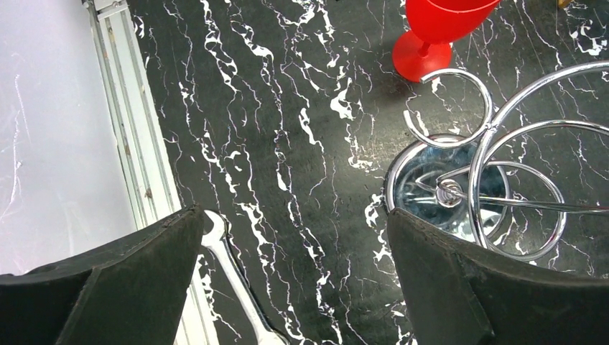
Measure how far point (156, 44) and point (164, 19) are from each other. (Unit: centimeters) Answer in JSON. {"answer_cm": 4.1}
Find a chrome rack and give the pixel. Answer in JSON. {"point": [412, 195]}
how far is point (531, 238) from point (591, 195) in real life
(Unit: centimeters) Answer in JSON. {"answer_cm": 8.6}
